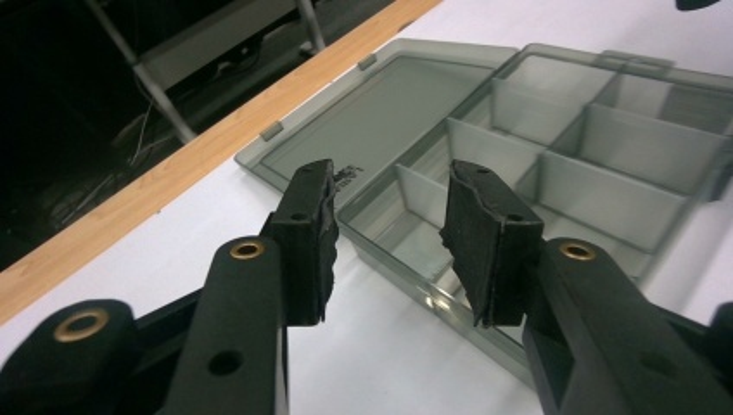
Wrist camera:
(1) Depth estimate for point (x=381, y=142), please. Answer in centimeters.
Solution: about 30.1 cm
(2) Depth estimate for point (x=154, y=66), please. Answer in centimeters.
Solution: about 144.8 cm
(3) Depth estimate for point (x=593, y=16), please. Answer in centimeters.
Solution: about 35.1 cm
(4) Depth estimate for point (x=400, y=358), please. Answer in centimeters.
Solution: about 18.9 cm
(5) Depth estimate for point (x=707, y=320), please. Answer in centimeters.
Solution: about 16.8 cm
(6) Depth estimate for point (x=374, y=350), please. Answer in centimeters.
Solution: about 19.6 cm
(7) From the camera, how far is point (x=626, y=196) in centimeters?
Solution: about 17.8 cm
